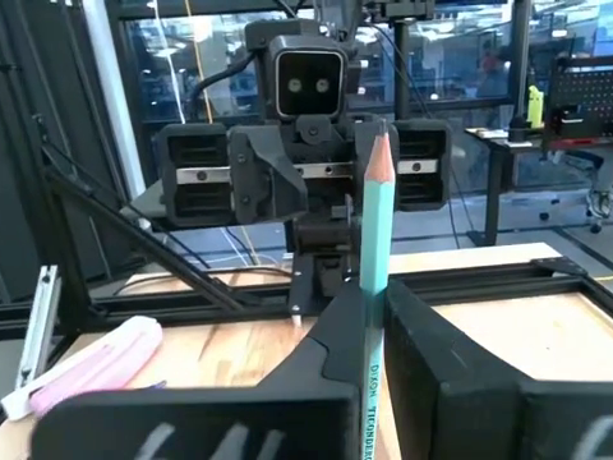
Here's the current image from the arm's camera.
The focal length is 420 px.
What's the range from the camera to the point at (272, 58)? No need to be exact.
25 cm
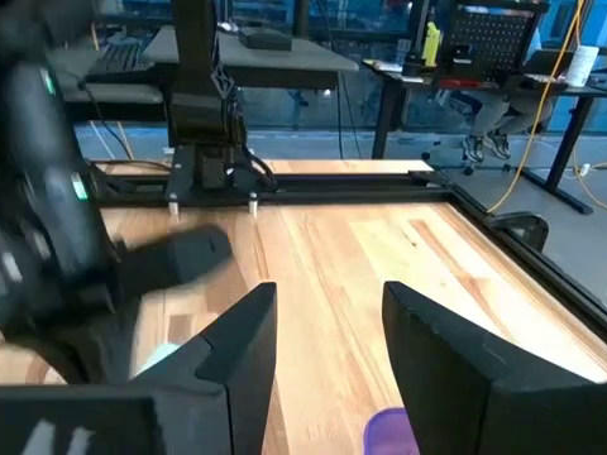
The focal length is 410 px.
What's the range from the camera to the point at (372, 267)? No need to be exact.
47 cm
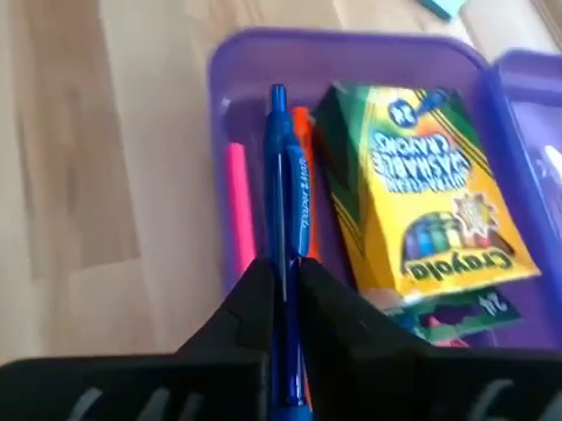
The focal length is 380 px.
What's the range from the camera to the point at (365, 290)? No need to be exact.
15 cm
